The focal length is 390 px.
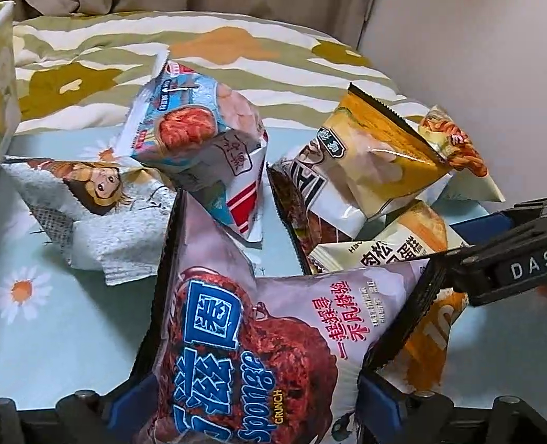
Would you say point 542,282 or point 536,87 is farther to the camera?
point 536,87

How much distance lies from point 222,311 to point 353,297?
0.156 ft

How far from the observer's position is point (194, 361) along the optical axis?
0.117 m

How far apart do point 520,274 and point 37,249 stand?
0.265m

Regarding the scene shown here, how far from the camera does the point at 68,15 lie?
95.8 centimetres

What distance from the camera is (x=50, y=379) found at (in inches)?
6.53

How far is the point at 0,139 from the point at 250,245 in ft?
0.679

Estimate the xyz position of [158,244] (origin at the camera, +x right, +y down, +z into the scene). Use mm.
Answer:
(-49, 9, 161)

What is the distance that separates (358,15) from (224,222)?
4.509ft

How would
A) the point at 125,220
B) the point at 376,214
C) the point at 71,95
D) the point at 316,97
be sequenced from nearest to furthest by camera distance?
1. the point at 125,220
2. the point at 376,214
3. the point at 71,95
4. the point at 316,97

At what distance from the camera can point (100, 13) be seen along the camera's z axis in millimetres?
1059

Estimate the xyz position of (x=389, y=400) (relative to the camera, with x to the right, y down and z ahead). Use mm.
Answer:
(35, 51, 102)

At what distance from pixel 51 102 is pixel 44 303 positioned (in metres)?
0.614

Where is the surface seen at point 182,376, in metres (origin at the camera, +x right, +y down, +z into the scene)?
(-0.029, 0.050, 0.117)

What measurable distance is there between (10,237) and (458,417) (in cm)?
26.5

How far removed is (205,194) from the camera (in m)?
0.243

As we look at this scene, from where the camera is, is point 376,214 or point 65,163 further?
point 376,214

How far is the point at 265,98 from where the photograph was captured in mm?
785

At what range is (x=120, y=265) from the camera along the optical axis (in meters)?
0.145

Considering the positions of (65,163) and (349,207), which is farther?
(349,207)

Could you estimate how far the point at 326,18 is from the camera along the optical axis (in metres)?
1.348

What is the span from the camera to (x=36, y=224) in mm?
231

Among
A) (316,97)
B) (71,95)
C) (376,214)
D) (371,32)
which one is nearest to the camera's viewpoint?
(376,214)
